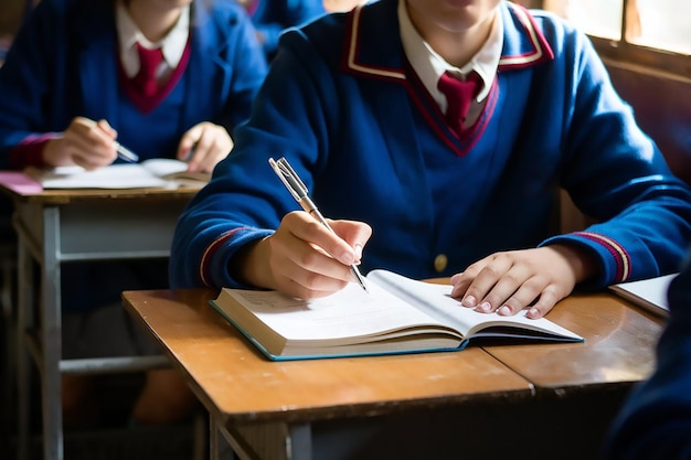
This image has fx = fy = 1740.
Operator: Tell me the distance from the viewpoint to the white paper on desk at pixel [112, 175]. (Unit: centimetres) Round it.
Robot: about 235 centimetres
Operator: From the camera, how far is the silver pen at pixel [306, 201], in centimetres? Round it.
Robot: about 161 centimetres
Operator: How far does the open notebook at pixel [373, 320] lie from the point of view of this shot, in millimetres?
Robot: about 1515 millimetres
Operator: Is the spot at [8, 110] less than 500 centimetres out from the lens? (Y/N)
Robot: Y
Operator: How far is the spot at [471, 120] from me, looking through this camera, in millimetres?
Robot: about 1923 millimetres
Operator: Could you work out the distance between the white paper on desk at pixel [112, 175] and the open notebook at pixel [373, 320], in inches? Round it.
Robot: about 36 inches
